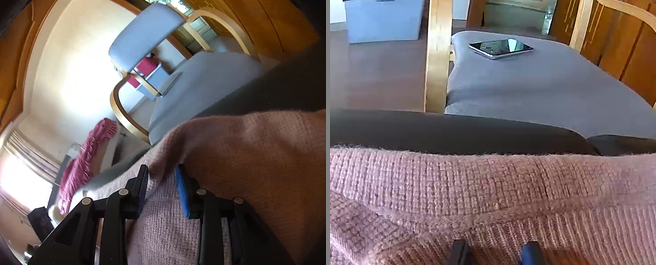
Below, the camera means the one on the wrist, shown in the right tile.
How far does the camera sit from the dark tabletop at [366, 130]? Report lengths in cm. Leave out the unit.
19.3
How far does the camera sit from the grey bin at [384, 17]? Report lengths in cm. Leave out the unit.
167.4
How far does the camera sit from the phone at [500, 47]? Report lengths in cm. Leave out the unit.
63.4
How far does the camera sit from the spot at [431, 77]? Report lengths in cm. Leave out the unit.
39.2
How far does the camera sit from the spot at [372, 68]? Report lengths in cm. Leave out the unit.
149.5
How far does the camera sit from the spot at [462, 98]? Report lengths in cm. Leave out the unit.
43.3
